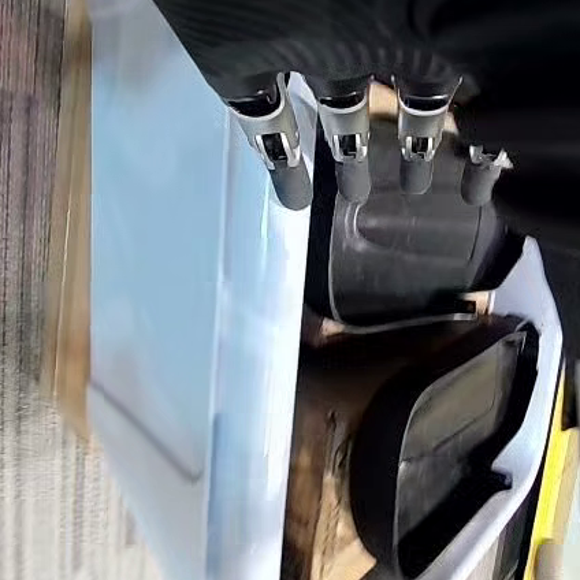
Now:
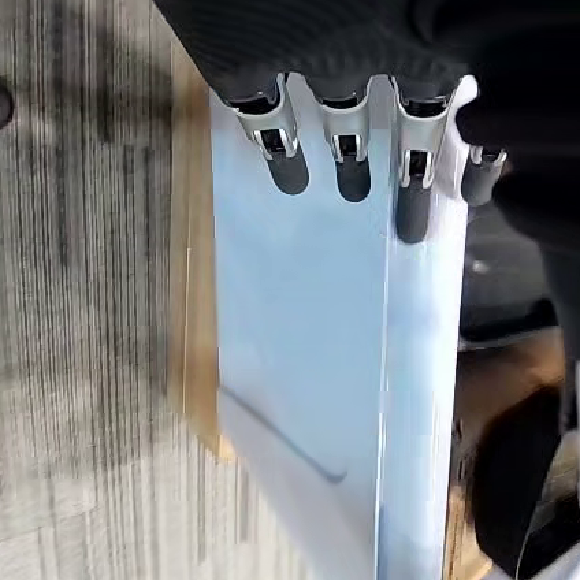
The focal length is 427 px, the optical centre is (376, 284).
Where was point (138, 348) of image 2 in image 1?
[7, 325]
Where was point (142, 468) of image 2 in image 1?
[7, 464]
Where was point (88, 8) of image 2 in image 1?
out of view
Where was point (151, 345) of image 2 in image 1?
[22, 323]
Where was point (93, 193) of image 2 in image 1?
out of view
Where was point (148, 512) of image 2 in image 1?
[12, 514]
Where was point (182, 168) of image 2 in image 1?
[69, 121]
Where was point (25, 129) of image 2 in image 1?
out of view
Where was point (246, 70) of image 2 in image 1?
on the gripper
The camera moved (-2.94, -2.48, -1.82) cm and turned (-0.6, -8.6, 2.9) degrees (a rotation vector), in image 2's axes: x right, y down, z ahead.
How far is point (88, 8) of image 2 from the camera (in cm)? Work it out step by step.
Same point in image 1: out of view, so can't triangulate
Estimated depth ≈ 49.9 cm
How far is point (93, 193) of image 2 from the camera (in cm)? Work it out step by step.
Same point in image 1: out of view, so can't triangulate
Estimated depth ≈ 53.1 cm
